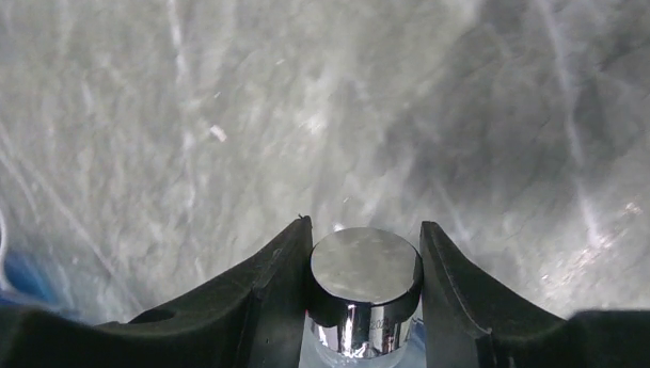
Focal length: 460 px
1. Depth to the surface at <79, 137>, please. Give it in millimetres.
267 millimetres
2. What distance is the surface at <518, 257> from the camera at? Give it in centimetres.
15.7 centimetres
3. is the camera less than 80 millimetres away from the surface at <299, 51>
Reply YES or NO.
NO
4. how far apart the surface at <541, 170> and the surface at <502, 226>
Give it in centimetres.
2.6 centimetres
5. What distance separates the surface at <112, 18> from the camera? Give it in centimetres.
21.4 centimetres
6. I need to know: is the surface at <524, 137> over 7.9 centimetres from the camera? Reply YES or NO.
YES
